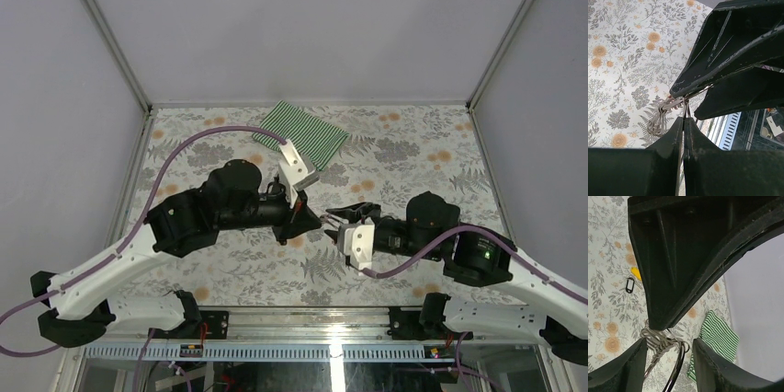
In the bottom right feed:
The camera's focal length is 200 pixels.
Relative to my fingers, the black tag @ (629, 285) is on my left.
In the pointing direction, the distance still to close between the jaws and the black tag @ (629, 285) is 34.0 cm.
